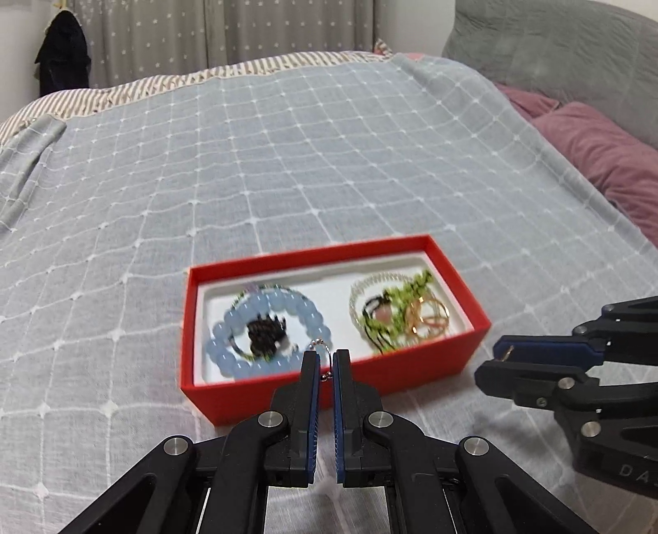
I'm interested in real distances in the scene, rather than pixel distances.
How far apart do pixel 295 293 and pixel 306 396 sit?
0.12 m

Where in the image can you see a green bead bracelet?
[394,325]

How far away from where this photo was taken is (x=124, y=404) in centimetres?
16.5

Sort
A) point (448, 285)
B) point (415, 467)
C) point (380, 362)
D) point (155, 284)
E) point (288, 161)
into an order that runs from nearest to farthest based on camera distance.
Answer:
1. point (415, 467)
2. point (380, 362)
3. point (448, 285)
4. point (155, 284)
5. point (288, 161)

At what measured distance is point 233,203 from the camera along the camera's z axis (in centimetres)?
36.4

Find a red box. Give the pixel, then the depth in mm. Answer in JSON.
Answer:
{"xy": [411, 375], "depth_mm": 173}

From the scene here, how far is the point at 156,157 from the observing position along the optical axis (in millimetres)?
528

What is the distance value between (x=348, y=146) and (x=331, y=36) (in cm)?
189.8

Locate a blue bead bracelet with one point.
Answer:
(263,312)

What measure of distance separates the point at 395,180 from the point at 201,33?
2238 mm

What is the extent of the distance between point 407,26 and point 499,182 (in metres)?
1.83

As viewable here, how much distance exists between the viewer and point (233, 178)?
423 millimetres

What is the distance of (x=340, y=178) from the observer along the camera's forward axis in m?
0.43

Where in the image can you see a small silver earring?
(323,350)

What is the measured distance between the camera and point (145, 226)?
1.081 ft

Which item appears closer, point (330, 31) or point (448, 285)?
point (448, 285)

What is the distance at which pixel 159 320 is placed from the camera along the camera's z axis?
0.736 feet

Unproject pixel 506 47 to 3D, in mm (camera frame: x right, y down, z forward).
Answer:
(730, -944, 796)

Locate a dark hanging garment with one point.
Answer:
(61, 61)

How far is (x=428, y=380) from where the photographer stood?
7.43 inches

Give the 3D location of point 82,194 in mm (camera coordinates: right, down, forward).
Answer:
(-495, -165, 434)

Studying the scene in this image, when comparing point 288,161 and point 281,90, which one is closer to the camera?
point 288,161
